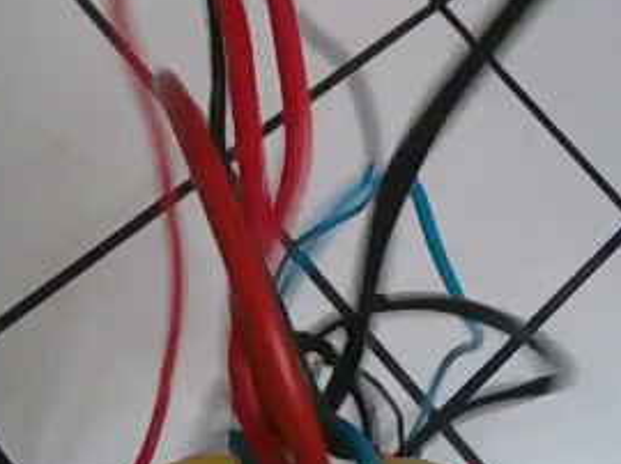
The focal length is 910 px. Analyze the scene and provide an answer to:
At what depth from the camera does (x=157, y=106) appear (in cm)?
27.6

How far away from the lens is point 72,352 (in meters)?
0.25

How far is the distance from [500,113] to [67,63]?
142mm

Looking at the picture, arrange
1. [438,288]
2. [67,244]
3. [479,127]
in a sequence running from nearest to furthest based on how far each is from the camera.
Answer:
[67,244] → [438,288] → [479,127]

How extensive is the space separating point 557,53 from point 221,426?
0.17 metres

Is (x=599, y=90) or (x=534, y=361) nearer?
(x=534, y=361)

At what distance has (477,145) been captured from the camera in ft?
0.98

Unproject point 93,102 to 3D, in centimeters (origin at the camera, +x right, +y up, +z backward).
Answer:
(-6.6, 3.9, -27.1)

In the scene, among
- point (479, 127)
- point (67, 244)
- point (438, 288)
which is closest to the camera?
point (67, 244)

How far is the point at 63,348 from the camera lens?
250mm

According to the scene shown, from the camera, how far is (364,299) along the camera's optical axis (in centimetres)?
27.0

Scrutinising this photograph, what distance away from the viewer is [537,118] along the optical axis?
12.16 inches

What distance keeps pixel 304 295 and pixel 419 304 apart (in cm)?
3.6

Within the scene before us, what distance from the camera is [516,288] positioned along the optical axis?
0.29 meters

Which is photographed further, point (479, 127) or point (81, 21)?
point (479, 127)

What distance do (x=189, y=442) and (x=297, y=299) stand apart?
0.05 m

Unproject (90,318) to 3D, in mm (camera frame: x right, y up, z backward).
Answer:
(-61, -24, -254)

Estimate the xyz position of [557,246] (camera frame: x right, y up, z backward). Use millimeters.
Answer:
(80, -5, -297)

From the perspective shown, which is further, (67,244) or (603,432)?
(603,432)

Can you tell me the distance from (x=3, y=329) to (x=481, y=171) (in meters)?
0.15

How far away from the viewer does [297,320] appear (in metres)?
0.27

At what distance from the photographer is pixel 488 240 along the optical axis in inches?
11.45

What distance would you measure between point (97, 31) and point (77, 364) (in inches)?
4.04
